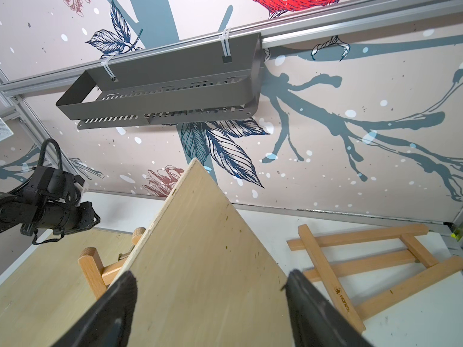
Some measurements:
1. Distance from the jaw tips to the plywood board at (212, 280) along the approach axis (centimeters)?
around 8.3cm
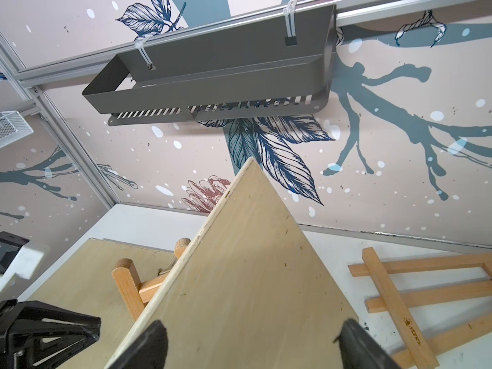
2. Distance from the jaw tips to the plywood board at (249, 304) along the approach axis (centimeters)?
around 7.5cm
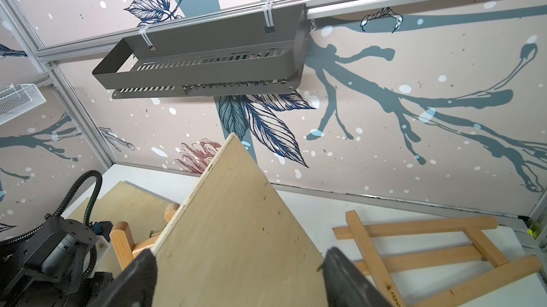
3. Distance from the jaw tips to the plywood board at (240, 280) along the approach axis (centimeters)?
around 7.7cm
